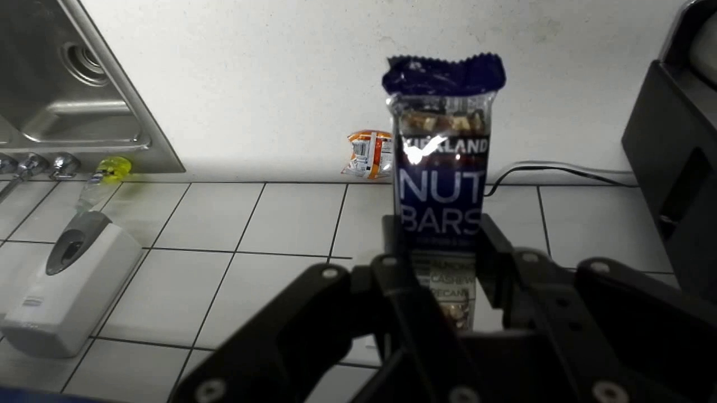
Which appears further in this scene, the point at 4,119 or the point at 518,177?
the point at 4,119

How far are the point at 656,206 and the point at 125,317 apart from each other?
929 mm

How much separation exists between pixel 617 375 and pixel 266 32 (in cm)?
72.3

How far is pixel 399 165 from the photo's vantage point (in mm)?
144

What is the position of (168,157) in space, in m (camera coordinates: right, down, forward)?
(-0.460, -0.093, 0.969)

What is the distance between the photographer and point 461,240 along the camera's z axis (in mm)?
150

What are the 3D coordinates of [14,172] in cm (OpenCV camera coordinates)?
(-92.8, -6.4, 109.0)

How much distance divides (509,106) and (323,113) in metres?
0.345

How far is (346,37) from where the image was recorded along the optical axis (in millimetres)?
676

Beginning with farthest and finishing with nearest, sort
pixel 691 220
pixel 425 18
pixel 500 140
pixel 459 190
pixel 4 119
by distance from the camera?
pixel 4 119
pixel 500 140
pixel 425 18
pixel 691 220
pixel 459 190

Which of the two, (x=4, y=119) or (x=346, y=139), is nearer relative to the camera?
(x=346, y=139)

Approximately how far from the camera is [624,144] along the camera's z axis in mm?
718

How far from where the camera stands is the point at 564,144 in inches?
30.07

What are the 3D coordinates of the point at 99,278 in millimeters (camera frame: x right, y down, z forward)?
(-498, 155, 776)

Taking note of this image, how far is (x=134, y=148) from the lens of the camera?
3.143ft

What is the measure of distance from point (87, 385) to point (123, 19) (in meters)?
0.637

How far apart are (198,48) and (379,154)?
0.386 meters

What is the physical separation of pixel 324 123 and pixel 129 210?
21.38 inches

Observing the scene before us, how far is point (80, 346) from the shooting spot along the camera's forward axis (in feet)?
2.427

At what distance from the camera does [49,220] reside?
3.309 ft

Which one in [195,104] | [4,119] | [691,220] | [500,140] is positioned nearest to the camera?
[691,220]

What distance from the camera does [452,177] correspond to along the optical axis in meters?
0.141

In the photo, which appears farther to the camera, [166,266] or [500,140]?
[166,266]
